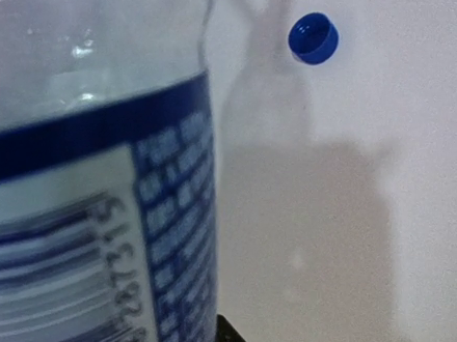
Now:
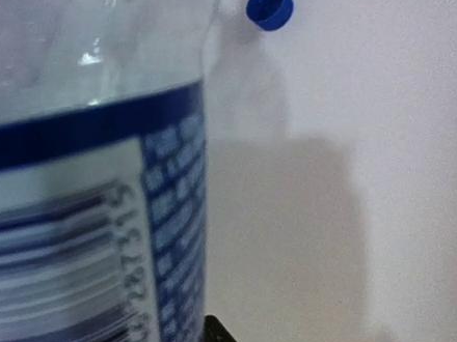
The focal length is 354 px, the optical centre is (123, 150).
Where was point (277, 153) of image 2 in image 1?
[304, 198]
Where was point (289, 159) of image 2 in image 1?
[315, 206]
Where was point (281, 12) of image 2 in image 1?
[326, 47]
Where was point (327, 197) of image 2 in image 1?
[348, 253]
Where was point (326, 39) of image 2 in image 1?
[369, 83]
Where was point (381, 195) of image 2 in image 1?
[402, 261]
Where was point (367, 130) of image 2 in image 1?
[398, 189]
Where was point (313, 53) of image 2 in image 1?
[353, 96]
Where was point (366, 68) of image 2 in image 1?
[406, 123]
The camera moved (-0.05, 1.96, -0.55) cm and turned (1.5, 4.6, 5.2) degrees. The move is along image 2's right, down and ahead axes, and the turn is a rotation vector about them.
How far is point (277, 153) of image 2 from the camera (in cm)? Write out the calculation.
Same point in image 1: (304, 198)
Lens distortion: too large to triangulate
Estimated depth ≈ 17.7 cm
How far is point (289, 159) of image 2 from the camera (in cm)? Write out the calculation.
Same point in image 1: (315, 206)
Lens distortion: too large to triangulate
Estimated depth ≈ 17.0 cm
